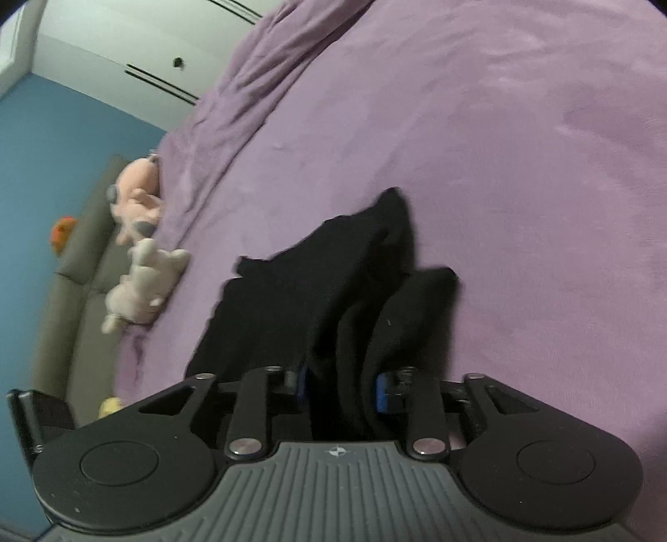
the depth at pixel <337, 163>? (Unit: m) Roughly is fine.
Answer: 0.30 m
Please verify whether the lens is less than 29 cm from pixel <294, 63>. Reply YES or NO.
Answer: NO
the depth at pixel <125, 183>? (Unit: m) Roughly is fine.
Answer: 1.02 m
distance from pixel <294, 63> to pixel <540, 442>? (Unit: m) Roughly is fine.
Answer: 0.76 m
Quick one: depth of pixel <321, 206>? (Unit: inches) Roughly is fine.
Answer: 12 in
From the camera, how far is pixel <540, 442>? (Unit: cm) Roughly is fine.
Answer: 5 cm
